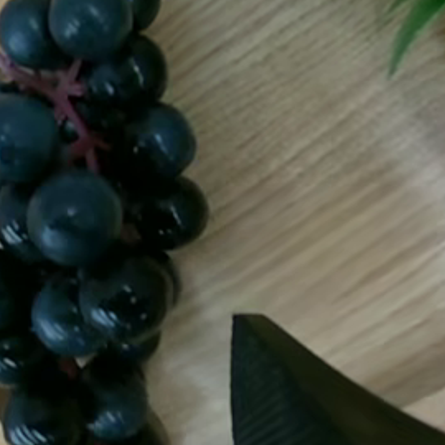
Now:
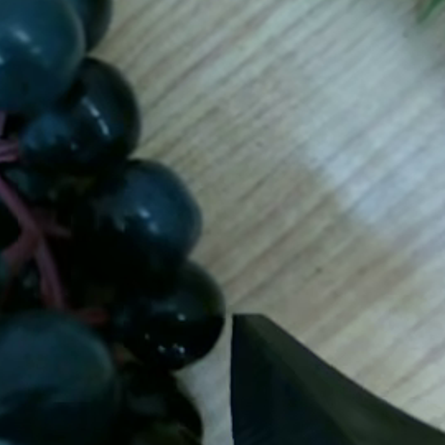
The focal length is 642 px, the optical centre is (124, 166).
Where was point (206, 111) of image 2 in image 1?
[221, 82]
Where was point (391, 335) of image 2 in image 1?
[339, 259]
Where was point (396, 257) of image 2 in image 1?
[348, 201]
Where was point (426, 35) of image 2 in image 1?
[381, 41]
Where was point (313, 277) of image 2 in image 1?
[286, 210]
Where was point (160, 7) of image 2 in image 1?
[196, 7]
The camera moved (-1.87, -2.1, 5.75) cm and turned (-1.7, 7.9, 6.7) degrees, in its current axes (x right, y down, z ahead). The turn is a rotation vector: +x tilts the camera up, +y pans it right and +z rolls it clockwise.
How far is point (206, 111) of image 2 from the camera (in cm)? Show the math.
Match in image 1: (221, 82)
Lens distortion: small
Corrected for the turn = (221, 82) rotated by (1.7, -7.9, -6.7) degrees = (121, 58)
Parallax in x = 121 − 206 = -85 px
Pixels from centre = 121 − 124 = -3 px
Depth = (focal length × move right − pixels from centre × move ahead) ÷ parallax = (642 × (-1.87) − (-3) × 5.75) ÷ (-85) = (-1200.54 − (-17.25)) ÷ (-85) = -1183.29 ÷ (-85) = 13.9 cm
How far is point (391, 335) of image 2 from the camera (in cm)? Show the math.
Match in image 1: (339, 259)
Lens distortion: small
Corrected for the turn = (339, 259) rotated by (1.7, -7.9, -6.7) degrees = (252, 217)
Parallax in x = 252 − 391 = -139 px
Pixels from centre = 252 − 124 = 128 px
Depth = (focal length × move right − pixels from centre × move ahead) ÷ parallax = (642 × (-1.87) − 128 × 5.75) ÷ (-139) = (-1200.54 − 736) ÷ (-139) = -1936.54 ÷ (-139) = 13.9 cm
